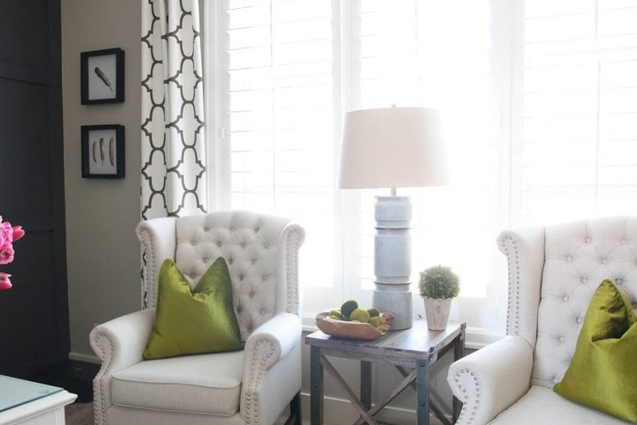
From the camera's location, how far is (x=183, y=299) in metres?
2.63

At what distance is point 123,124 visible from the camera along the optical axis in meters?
3.64

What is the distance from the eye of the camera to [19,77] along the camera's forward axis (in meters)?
3.59

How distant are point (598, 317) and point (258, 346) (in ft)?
3.97

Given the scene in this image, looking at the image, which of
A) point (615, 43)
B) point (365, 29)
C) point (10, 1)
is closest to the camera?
point (615, 43)

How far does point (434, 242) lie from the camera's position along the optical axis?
9.24ft

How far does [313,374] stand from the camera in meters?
2.41

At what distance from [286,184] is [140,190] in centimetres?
102

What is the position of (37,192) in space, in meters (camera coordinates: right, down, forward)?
(-1.72, -0.12, 3.71)

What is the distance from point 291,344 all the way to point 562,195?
4.26 ft

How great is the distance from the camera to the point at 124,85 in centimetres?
363

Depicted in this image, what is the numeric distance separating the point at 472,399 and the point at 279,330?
810 millimetres

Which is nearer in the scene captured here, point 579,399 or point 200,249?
point 579,399

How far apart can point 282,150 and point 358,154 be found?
84cm

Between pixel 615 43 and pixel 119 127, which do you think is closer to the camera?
pixel 615 43

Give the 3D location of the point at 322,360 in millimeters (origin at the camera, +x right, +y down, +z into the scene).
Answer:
(14, 595, 2432)

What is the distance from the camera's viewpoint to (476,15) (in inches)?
107

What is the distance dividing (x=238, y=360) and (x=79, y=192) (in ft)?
6.19

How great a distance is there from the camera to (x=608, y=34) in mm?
2483

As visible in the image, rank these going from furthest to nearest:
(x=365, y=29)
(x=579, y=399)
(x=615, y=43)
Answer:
1. (x=365, y=29)
2. (x=615, y=43)
3. (x=579, y=399)

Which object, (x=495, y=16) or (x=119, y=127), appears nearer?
(x=495, y=16)

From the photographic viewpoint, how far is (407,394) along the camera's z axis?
113 inches

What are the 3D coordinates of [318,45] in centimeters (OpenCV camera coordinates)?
(0, -82, 305)
